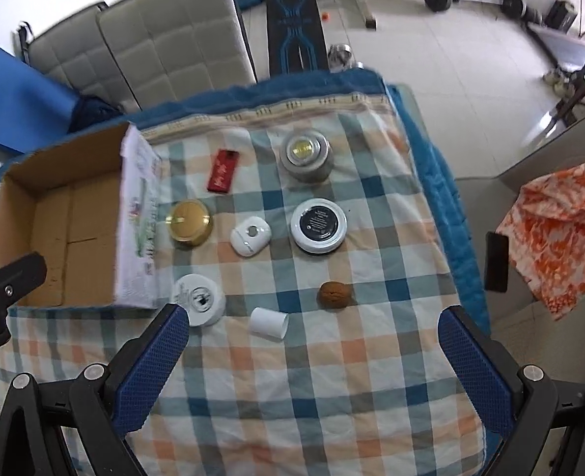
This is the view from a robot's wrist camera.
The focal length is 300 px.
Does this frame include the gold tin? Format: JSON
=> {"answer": true}
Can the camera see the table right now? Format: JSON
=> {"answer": true}
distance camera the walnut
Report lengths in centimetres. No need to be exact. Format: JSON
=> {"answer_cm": 41}
